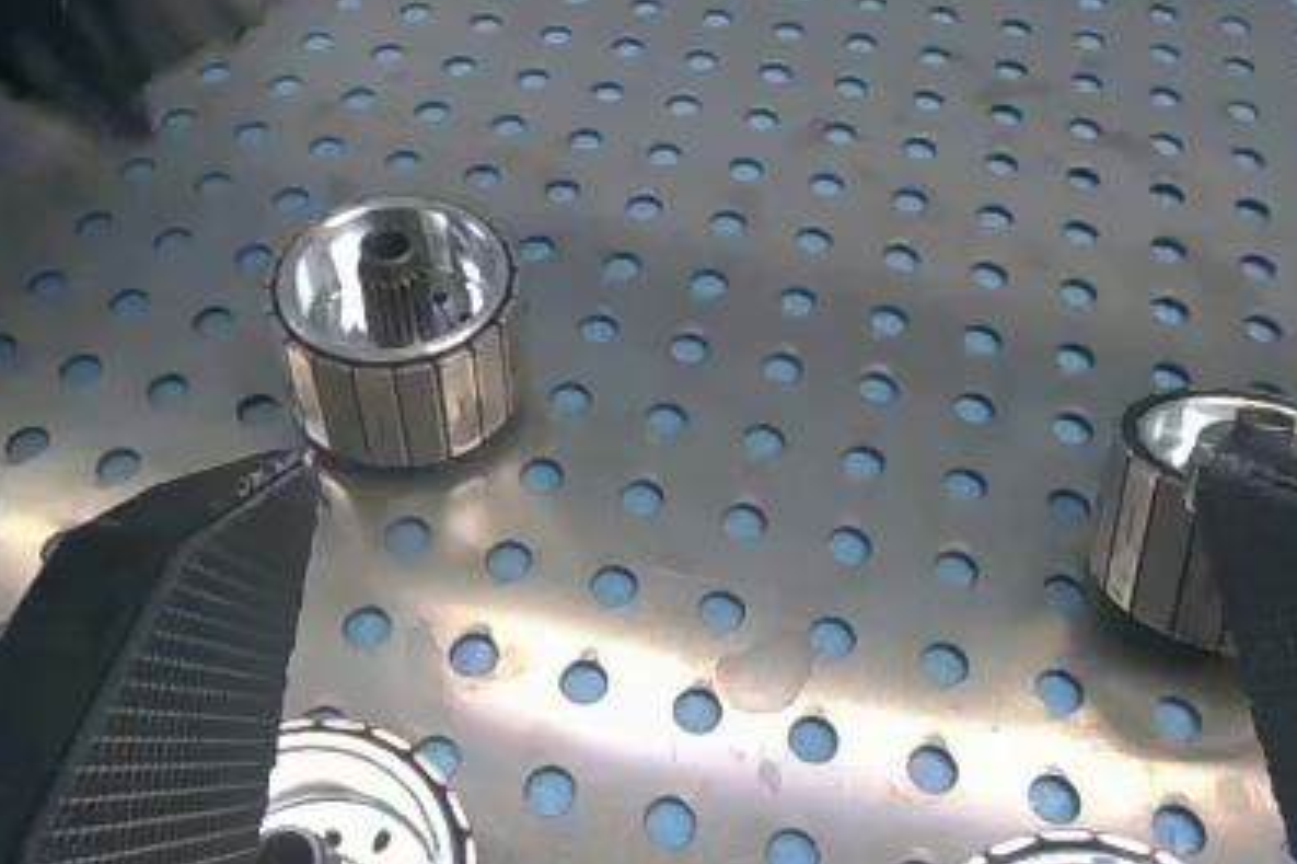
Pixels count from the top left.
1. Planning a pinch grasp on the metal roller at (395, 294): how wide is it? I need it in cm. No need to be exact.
3 cm
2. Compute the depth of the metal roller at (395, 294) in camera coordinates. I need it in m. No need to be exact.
0.19 m
